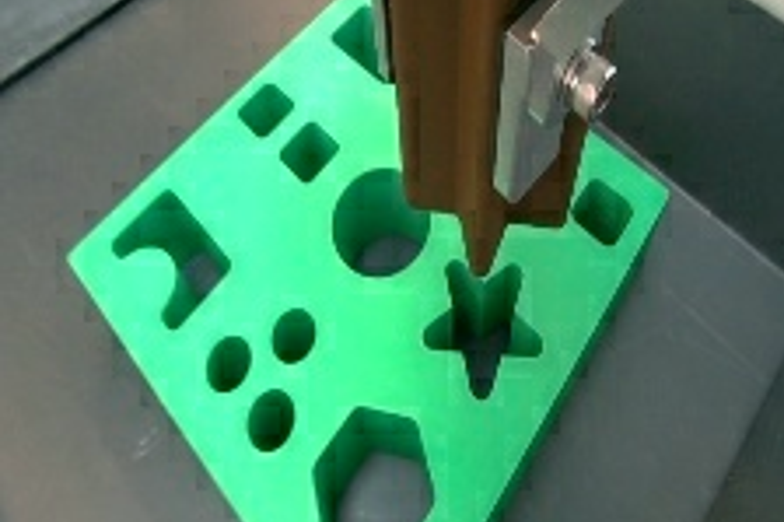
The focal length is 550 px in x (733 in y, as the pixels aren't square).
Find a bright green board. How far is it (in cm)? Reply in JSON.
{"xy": [232, 278], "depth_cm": 27.7}
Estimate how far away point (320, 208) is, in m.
0.294
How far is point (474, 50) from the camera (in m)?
0.124
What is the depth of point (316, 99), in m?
0.329
